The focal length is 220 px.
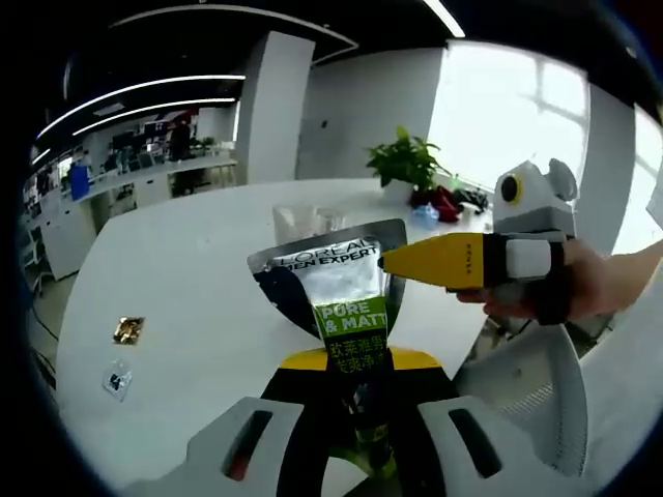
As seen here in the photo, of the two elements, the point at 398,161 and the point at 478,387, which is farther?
the point at 398,161

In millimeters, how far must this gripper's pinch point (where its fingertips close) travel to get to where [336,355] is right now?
27

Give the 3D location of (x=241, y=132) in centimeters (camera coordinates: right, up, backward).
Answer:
(-142.2, 157.4, -221.9)

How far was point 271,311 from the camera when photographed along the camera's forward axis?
0.338 m

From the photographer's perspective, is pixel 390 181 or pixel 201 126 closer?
pixel 390 181

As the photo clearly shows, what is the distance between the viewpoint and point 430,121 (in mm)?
2057

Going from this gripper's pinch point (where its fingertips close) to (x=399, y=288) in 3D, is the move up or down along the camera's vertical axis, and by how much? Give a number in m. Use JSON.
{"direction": "up", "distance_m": 0.029}

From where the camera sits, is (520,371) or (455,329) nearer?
(520,371)

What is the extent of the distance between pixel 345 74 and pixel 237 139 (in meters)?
1.807

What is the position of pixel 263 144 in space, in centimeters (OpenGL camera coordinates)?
(-110.5, 136.8, -230.5)

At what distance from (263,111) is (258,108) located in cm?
8.4

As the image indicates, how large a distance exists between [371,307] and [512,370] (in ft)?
0.769

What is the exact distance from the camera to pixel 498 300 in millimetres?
158

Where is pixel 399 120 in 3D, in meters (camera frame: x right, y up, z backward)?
(0.563, 1.631, -2.263)

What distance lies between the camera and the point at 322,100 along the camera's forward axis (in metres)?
2.786

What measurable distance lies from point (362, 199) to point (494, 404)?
977 mm

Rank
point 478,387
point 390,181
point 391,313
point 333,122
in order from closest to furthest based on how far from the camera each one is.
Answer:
point 391,313, point 478,387, point 390,181, point 333,122

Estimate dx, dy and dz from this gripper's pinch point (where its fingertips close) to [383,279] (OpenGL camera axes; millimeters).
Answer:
(21, 36, -4)

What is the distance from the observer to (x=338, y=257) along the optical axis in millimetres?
132

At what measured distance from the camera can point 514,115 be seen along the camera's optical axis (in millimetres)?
1374

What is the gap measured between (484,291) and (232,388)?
11.79 inches

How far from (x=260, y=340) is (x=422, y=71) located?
2.925 meters

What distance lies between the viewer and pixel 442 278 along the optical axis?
4.22 inches

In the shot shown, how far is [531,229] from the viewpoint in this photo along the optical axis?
12.9 centimetres

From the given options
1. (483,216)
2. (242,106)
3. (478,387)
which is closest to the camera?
(478,387)

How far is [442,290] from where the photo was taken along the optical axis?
1.516ft

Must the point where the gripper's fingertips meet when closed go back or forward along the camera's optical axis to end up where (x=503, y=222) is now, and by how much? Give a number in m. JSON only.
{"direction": "forward", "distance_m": 0.037}
